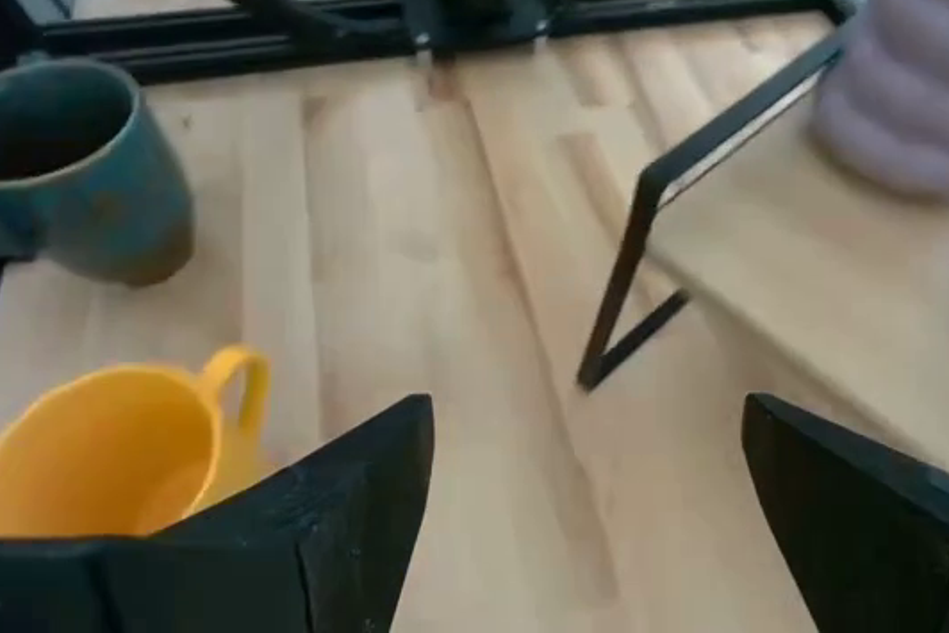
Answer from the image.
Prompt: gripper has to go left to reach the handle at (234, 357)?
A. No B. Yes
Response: B. Yes

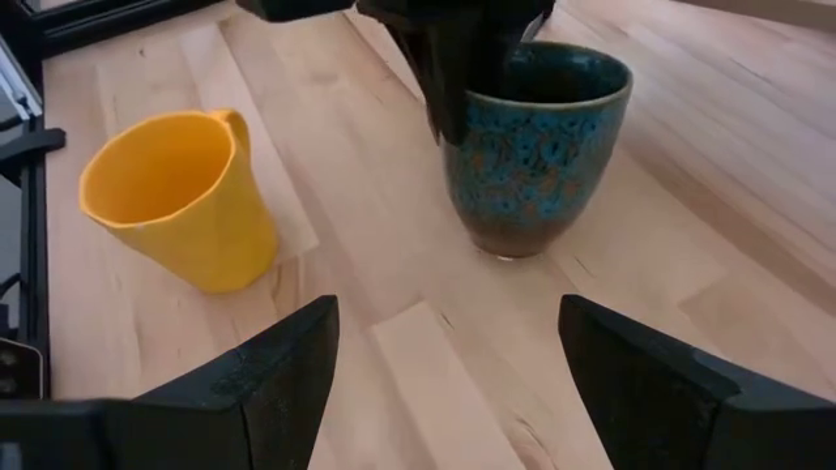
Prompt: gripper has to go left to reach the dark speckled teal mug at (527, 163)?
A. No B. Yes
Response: A. No

